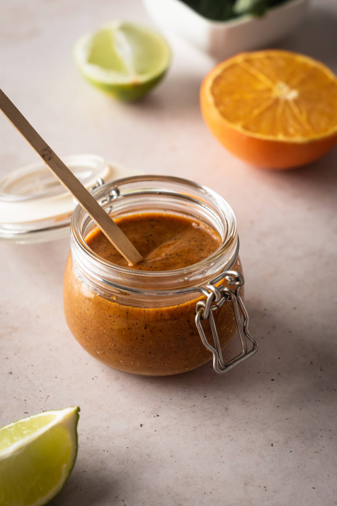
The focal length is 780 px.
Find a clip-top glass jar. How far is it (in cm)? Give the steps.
Location: (157, 297)
Edges: (136, 177), (173, 373)
Apparent size = √((173 − 136)² + (373 − 177)²) = 199 px
Physical size ≈ 9.4 cm
Distance from the camera = focal length × physical size / apparent size = 780 × 9.4 / 199 = 36.8 cm
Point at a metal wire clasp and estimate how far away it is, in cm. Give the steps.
Location: (216, 305)
Edges: (222, 272), (229, 370)
Apparent size = √((229 − 222)² + (370 − 272)²) = 98 px
Physical size ≈ 4.5 cm
Distance from the camera = focal length × physical size / apparent size = 780 × 4.5 / 98 = 35.8 cm
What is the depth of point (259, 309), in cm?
43.6
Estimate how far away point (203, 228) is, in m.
0.402
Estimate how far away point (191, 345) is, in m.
0.365
